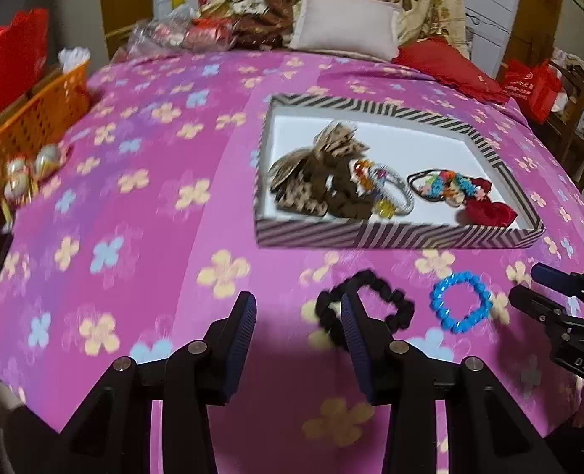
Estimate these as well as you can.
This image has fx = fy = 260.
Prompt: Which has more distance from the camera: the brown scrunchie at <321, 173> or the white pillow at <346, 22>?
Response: The white pillow

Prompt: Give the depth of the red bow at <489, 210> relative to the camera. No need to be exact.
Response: 218 millimetres

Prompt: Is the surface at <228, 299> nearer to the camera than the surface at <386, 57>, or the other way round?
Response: The surface at <228, 299>

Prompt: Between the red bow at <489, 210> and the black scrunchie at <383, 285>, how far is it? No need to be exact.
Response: 159 millimetres

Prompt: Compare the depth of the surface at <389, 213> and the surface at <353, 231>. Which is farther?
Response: The surface at <389, 213>

